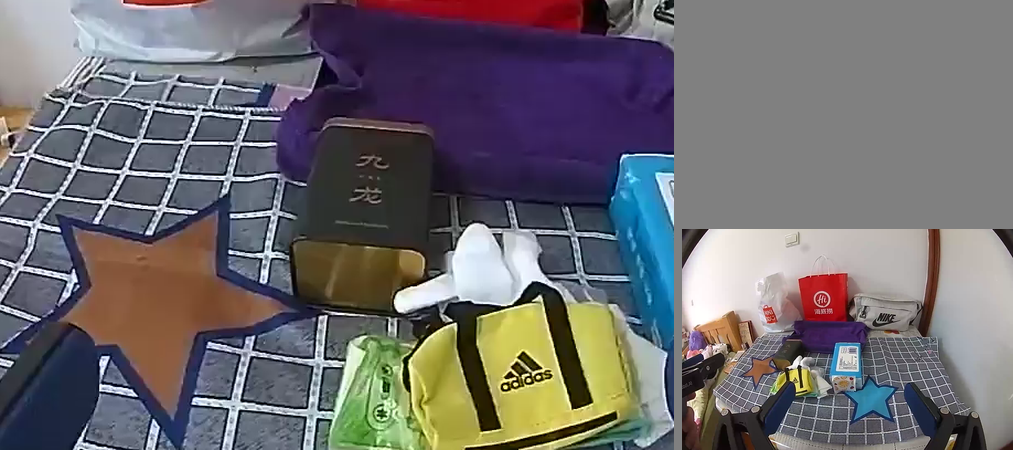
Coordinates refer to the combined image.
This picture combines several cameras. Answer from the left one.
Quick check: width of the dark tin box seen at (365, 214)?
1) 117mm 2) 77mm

2)

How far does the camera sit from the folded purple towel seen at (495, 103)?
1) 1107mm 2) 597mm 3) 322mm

2)

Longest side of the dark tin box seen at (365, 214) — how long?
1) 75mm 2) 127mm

2)

